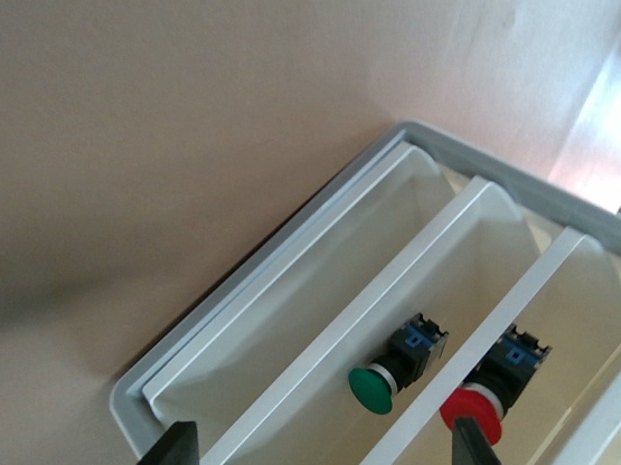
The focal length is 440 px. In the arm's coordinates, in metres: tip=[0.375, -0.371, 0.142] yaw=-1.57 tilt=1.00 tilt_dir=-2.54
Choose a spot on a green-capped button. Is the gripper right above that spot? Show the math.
Green-capped button: pixel (374, 390)
Going straight down, the gripper lands at: (158, 233)
Offset right in the image: about 0.064 m
Offset up in the image: about -0.118 m
Image right, in the arm's axes = (cos(yaw), sin(yaw)) = (cos(-1.57), sin(-1.57)) = (0.001, -1.000)
Image up, in the arm's axes = (-sin(yaw), cos(yaw)) = (1.000, 0.001)
Move = offset right * image right + offset up * image up = 0.064 * (0.001, -1.000) + (-0.118) * (1.000, 0.001) = (-0.118, -0.064) m
New position = tip + move = (0.375, -0.371) + (-0.118, -0.064) = (0.257, -0.435) m
Distance to move = sqrt((-0.118)^2 + (-0.064)^2) = 0.134 m
Lined up (within 0.02 m)? 0.134 >= 0.02, so no
